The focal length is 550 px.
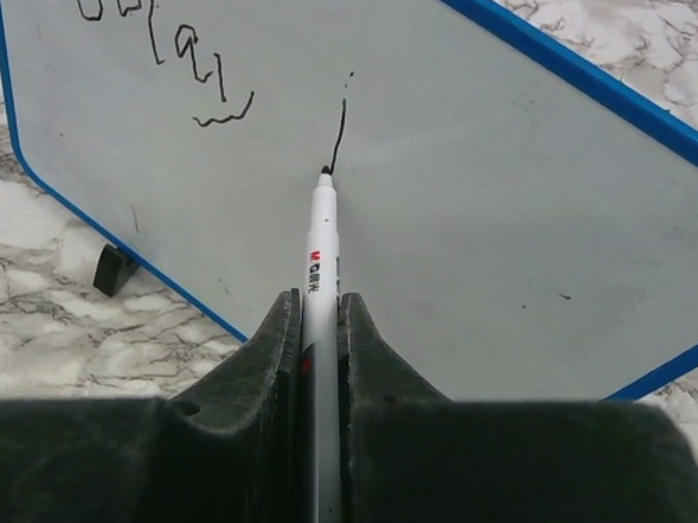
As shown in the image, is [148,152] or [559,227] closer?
[559,227]

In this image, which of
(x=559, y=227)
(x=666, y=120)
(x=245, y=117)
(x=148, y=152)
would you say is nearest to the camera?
(x=666, y=120)

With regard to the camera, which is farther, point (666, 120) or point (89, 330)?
point (89, 330)

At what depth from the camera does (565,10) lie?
0.47 meters

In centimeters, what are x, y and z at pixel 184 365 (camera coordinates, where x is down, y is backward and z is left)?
(5.6, -29.8, 9.0)

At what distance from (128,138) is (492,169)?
16.2 cm

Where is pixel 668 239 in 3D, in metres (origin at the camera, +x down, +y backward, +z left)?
(-0.006, -0.145, -0.086)

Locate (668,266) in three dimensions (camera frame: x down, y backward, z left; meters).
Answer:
(0.001, -0.150, -0.088)

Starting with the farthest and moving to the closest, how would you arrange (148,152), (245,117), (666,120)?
(148,152)
(245,117)
(666,120)

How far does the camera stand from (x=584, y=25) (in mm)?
464

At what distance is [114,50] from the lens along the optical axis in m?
0.21

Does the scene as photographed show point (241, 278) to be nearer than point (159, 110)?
No

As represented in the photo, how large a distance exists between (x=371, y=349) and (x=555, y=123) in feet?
0.27

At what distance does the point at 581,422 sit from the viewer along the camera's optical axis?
3.4 cm

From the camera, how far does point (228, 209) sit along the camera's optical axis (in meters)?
0.23

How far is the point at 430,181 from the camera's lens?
0.564 ft

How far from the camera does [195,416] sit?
72 mm

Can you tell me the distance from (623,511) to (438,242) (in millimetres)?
156

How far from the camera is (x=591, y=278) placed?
0.539 ft

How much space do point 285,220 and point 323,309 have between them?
8.9 cm

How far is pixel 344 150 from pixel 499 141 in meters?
0.05

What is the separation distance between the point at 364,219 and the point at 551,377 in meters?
0.09

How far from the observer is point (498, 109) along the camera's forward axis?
146mm
